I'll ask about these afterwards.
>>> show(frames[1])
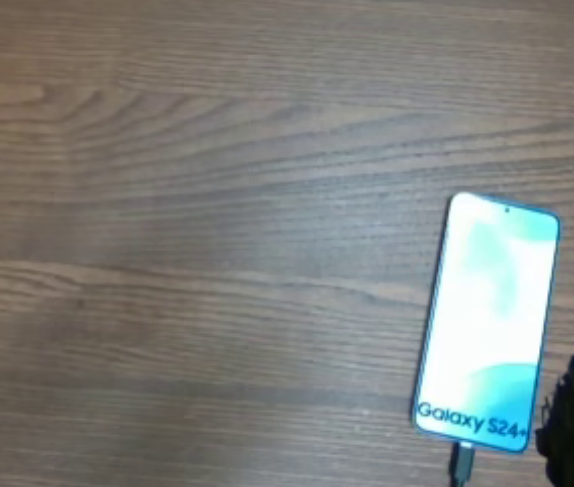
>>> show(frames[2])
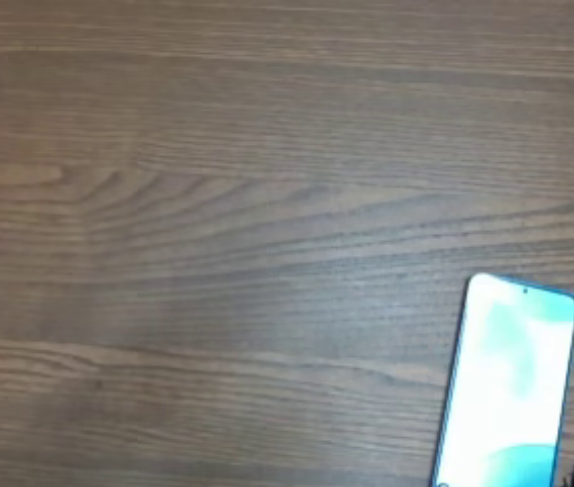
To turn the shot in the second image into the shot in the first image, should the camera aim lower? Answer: yes
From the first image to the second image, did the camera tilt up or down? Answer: up
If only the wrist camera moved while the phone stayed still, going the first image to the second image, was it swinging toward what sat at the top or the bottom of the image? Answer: the top
